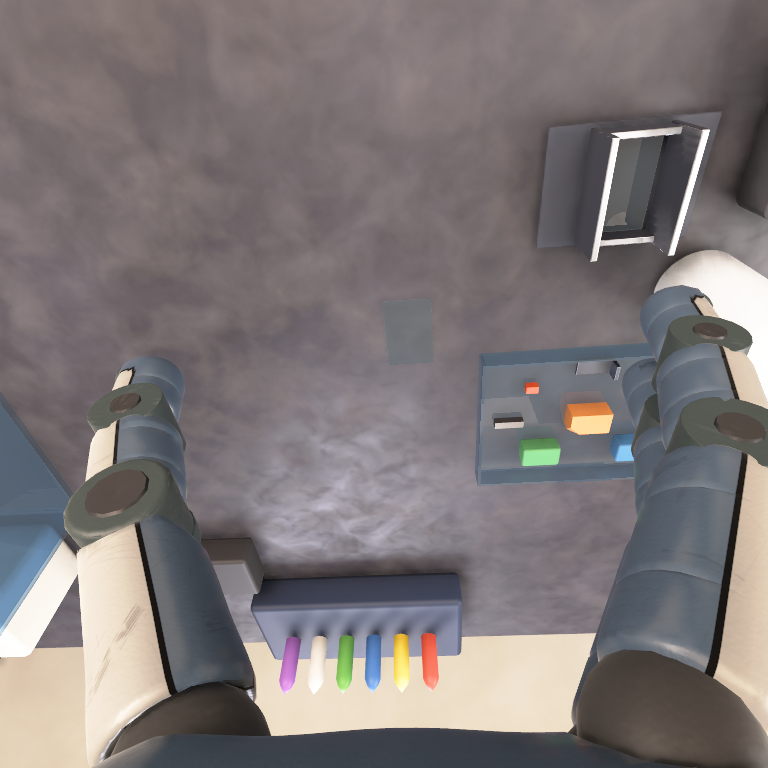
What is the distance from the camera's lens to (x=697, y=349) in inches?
3.29

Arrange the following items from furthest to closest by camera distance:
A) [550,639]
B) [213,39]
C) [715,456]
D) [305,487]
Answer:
[550,639] → [305,487] → [213,39] → [715,456]

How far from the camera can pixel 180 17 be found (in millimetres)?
308

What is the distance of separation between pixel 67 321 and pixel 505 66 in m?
0.432

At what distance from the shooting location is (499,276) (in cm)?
41.1

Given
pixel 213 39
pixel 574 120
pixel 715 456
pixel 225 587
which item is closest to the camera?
pixel 715 456

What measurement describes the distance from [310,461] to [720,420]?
509 millimetres

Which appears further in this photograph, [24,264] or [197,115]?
[24,264]

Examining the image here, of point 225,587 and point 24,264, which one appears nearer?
point 24,264

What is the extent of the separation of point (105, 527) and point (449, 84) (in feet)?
1.165

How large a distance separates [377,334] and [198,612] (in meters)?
0.393

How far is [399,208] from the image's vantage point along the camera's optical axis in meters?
0.378

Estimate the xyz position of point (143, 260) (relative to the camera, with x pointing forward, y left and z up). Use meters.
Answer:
(0.407, 0.209, 0.107)

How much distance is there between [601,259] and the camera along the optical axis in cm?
40.0

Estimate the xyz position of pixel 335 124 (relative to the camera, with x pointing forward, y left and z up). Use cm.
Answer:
(34.3, 3.5, 19.0)

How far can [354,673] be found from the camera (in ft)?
6.583

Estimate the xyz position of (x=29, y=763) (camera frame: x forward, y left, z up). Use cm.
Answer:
(184.8, 139.5, -149.4)

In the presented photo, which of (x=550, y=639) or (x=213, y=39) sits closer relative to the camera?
(x=213, y=39)

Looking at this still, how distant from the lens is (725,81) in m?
0.324

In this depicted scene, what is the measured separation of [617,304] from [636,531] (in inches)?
16.37

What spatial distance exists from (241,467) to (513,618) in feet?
1.677

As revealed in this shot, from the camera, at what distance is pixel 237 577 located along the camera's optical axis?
0.627 m

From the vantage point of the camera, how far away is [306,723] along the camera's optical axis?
1.874m
